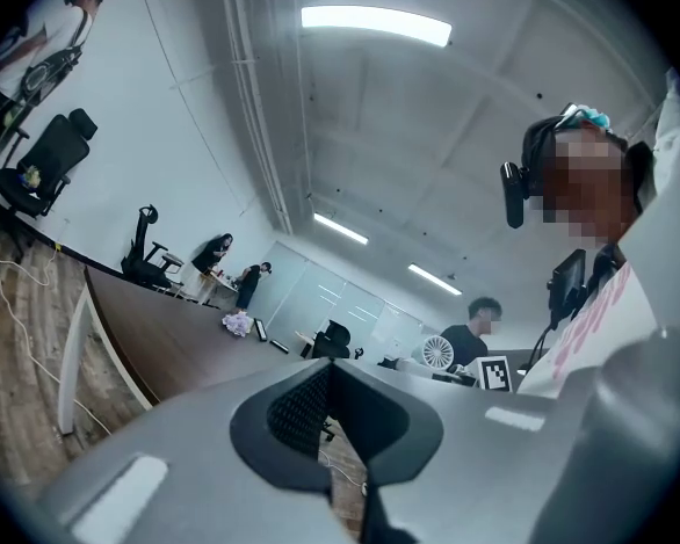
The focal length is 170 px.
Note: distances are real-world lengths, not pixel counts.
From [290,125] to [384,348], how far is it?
4916mm

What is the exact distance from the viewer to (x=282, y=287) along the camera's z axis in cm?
399.4

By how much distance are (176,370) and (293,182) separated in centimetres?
410.7

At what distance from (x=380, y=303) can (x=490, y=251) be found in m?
2.69

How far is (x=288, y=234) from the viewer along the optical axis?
14.800 ft

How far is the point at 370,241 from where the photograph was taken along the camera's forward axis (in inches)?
182.92

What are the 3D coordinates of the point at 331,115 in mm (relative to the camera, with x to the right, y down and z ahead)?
(-108, -2571, 2304)

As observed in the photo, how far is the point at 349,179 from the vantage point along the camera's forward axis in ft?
10.98

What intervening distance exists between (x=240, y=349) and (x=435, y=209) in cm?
354.8

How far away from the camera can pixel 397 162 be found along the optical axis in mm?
2607

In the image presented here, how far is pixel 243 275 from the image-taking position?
3.50 meters

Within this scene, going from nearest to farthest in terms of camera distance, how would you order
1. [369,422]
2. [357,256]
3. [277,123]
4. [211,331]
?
[369,422] → [211,331] → [277,123] → [357,256]

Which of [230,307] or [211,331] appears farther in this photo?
[230,307]

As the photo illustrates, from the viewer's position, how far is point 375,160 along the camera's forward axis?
2762 millimetres

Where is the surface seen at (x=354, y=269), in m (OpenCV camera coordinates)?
(0.368, -0.061, 4.407)

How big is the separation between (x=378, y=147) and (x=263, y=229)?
3.10m

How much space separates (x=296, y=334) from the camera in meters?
3.65

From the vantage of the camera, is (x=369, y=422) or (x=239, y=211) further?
(x=239, y=211)

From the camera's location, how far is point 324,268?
431.2cm

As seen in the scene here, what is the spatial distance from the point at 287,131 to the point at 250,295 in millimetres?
3290

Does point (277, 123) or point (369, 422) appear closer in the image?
point (369, 422)

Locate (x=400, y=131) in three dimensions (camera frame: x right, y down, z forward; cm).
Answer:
(92.5, -208.1, 213.4)

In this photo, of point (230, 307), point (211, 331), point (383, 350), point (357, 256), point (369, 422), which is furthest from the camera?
point (357, 256)
